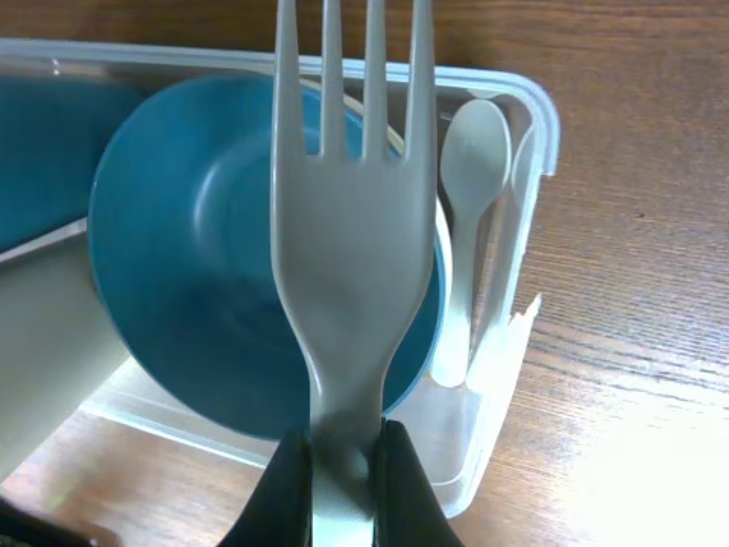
Input: At what distance from the camera does the surface at (99, 135) appear?
Output: 235 mm
Input: Say the depth of the surface at (242, 471).
Output: 387 mm
Input: Is the surface at (669, 249) out past 200 mm from the camera? Answer yes or no.
Output: yes
Input: Estimate how far from the lens the surface at (375, 254) is.
Output: 90 mm
